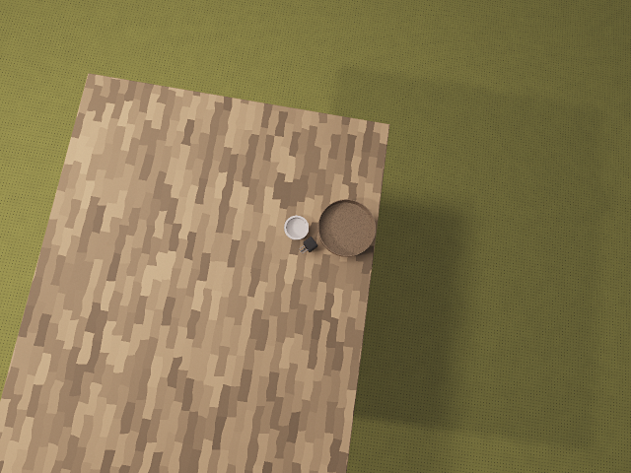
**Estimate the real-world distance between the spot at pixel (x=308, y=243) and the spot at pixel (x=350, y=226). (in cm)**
roughly 13 cm

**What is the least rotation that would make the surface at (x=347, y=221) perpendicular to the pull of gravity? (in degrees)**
roughly 0 deg

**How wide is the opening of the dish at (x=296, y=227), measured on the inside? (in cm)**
roughly 5 cm

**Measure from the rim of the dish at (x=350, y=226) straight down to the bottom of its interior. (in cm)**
roughly 2 cm

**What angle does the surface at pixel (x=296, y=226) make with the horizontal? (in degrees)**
roughly 0 deg

